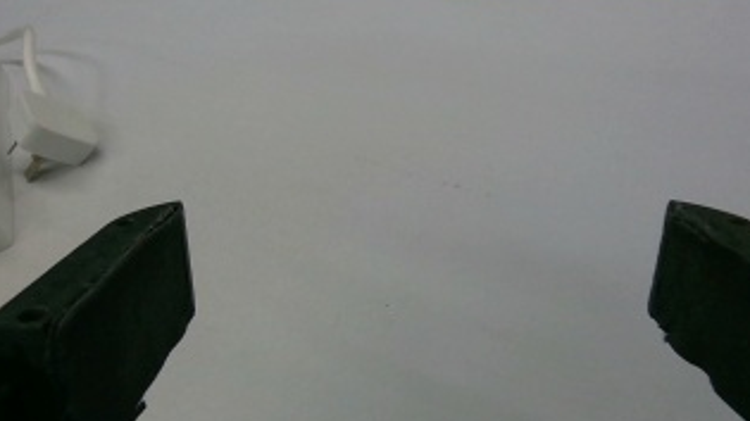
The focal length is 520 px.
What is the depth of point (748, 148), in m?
0.22
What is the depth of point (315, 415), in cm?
15.5
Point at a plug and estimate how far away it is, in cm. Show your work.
Location: (51, 129)
Edge pixels: (14, 140), (84, 117)
Size in pixels = sqrt((84 - 14)^2 + (140 - 117)^2) = 74 px
Actual size ≈ 3.7 cm
Distance from the camera = focal length * actual size / size in pixels = 520 * 3.7 / 74 = 26.0 cm
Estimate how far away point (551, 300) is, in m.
0.18
